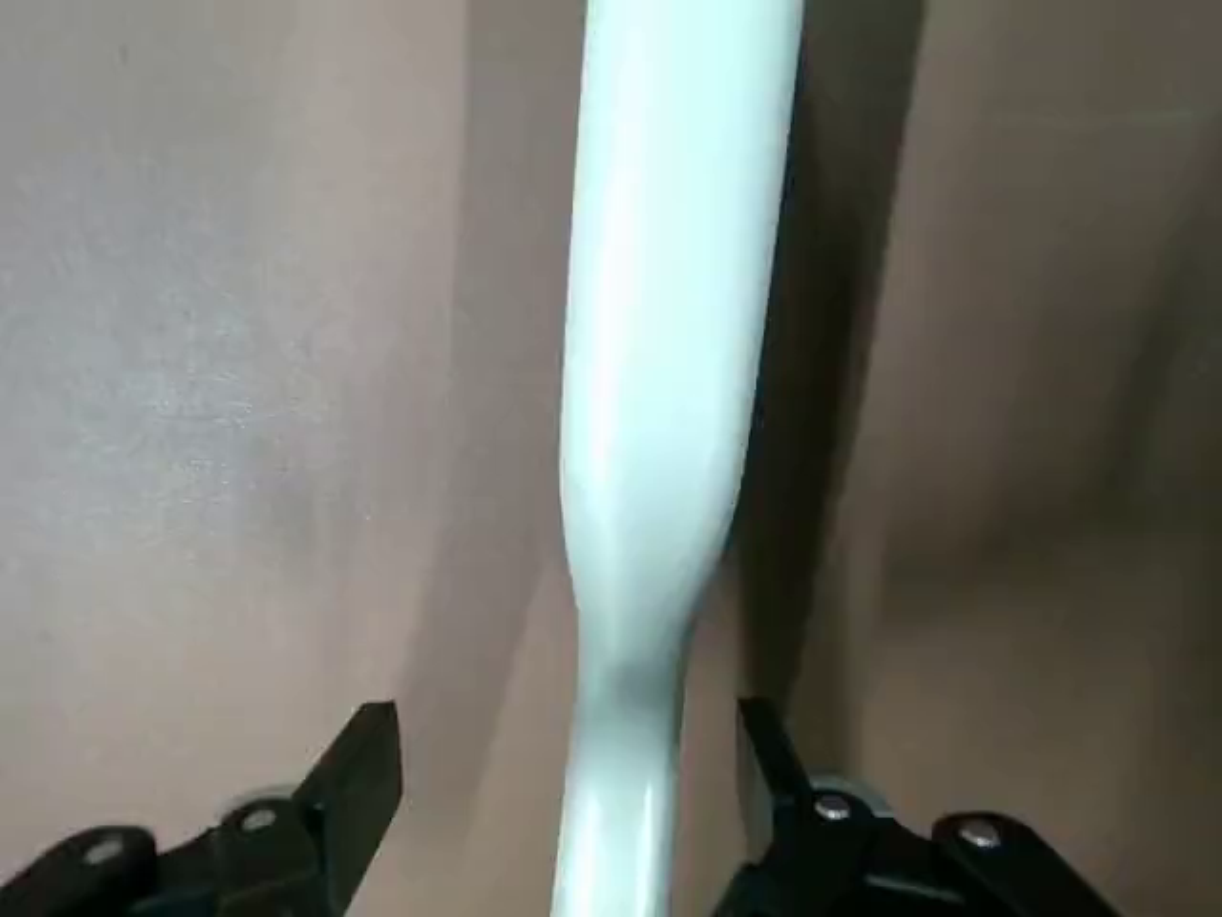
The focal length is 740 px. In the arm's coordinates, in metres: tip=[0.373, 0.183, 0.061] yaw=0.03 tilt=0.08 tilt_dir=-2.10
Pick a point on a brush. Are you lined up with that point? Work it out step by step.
Brush: pixel (667, 384)
Spot straight below the gripper: (573, 720)
Error right in the image: about 0.020 m
Error up in the image: about 0.070 m
Image right, in the arm's axes = (cos(yaw), sin(yaw)) = (cos(0.03), sin(0.03)) = (1.000, 0.030)
Image up, in the arm's axes = (-sin(yaw), cos(yaw)) = (-0.030, 1.000)
Move = error right * image right + error up * image up = 0.020 * (1.000, 0.030) + 0.070 * (-0.030, 1.000) = (0.018, 0.071) m
Target = tip + move = (0.373, 0.183) + (0.018, 0.071) = (0.391, 0.254) m
Length of the move = sqrt(0.018^2 + 0.071^2) = 0.073 m
Lined up (within 0.02 m)? 0.073 >= 0.02, so no
